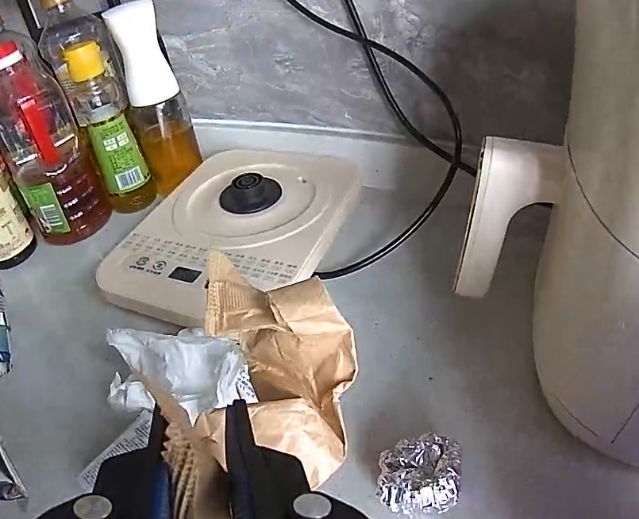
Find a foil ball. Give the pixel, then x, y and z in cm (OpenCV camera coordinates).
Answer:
[422,471], at (5.6, 10.2, 22.3)

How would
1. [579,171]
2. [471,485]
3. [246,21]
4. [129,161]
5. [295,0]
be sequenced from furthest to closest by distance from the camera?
[129,161] > [246,21] > [295,0] > [471,485] > [579,171]

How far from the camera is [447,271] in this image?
381 mm

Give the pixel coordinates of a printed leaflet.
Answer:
(121,447)

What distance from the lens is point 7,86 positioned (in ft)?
1.19

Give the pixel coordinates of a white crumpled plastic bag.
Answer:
(180, 364)

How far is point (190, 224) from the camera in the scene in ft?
1.36

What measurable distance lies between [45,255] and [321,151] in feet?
1.00

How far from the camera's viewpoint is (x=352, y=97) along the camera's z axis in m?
0.45

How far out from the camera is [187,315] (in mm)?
332

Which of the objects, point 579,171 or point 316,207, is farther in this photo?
point 316,207

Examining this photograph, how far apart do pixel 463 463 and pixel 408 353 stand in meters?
0.09

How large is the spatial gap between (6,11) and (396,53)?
0.48 metres

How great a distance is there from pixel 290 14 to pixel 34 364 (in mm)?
380

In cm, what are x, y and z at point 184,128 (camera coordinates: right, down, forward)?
(-13.5, -13.7, 47.9)

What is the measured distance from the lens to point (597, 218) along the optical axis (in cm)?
20.4

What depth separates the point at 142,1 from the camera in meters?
0.40

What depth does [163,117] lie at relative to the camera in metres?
0.46

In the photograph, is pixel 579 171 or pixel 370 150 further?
pixel 370 150

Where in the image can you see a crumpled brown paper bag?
[291,348]

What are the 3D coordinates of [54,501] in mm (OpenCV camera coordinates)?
(-159, 153, 245)
